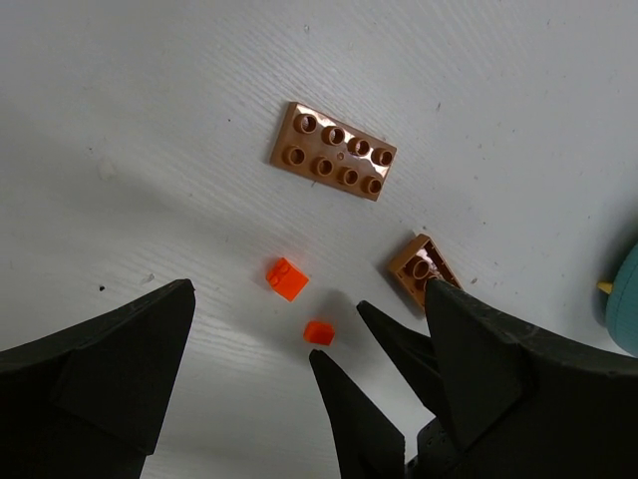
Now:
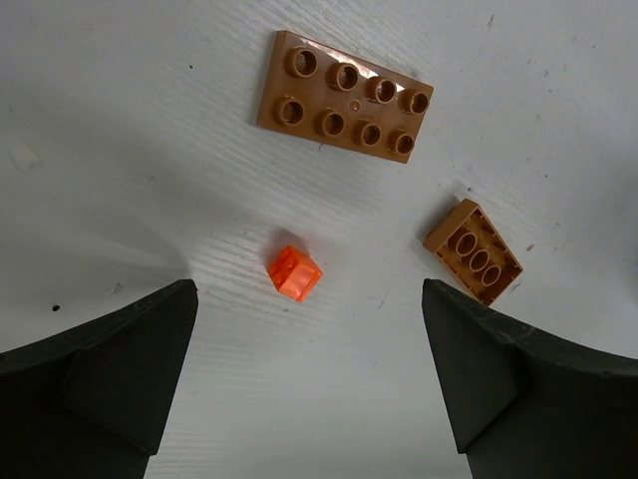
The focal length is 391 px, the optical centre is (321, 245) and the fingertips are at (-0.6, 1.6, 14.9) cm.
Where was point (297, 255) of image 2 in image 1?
[290, 264]
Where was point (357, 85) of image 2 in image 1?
[343, 142]
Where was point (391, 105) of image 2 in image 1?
[366, 158]
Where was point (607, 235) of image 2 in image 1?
[537, 276]
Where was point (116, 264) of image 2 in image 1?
[152, 258]
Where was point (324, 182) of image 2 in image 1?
[314, 211]
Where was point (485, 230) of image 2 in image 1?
[436, 259]
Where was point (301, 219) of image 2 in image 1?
[295, 237]
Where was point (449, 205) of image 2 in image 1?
[408, 238]
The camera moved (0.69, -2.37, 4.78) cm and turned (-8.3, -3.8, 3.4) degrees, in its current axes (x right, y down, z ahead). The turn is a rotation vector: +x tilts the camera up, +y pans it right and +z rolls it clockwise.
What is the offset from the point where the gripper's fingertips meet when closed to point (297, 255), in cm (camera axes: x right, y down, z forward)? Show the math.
Same point in image 1: (290, 264)
Lens distortion: small
Corrected for the turn = (290, 264) rotated by (8.3, 3.8, -3.4) degrees = (315, 208)
Shift in y = 208 - 255 = -47 px
Pixels from centre = 208 - 245 = -37 px
Depth = (focal length * move down - pixels from centre * move ahead) / shift = (391 * (-2.37) - (-37) * 4.78) / (-47) = (-926.67 - (-176.86)) / (-47) = -749.81 / (-47) = 16.0 cm
Right of the camera = (x - centre x) * depth / focal length = (297 - 321) * 16.0 / 391 = -1.0 cm
Down from the camera = (y - centre y) * depth / focal length = (255 - 245) * 16.0 / 391 = 0.4 cm
Offset = (right, down, depth) - fingertips = (-1.0, 0.4, 16.0) - (-0.6, 1.6, 14.9) = (-0.4, -1.2, 1.1) cm
If I closed now, would that point be between the fingertips? no
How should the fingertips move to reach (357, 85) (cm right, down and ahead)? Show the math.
Same point in image 1: (343, 142)
Lens distortion: small
Corrected for the turn = (343, 142) rotated by (8.3, 3.8, -3.4) degrees = (363, 76)
Shift in y = 76 - 85 = -9 px, too small to triangulate
Estimated depth ≈ 13.8 cm
Right of the camera = (x - centre x) * depth / focal length = (357 - 321) * 13.8 / 391 = 1.3 cm
Down from the camera = (y - centre y) * depth / focal length = (85 - 245) * 13.8 / 391 = -5.6 cm
Offset = (right, down, depth) - fingertips = (1.3, -5.6, 13.8) - (-0.6, 1.6, 14.9) = (1.9, -7.2, -1.1) cm
If I closed now, would that point be between the fingertips? no
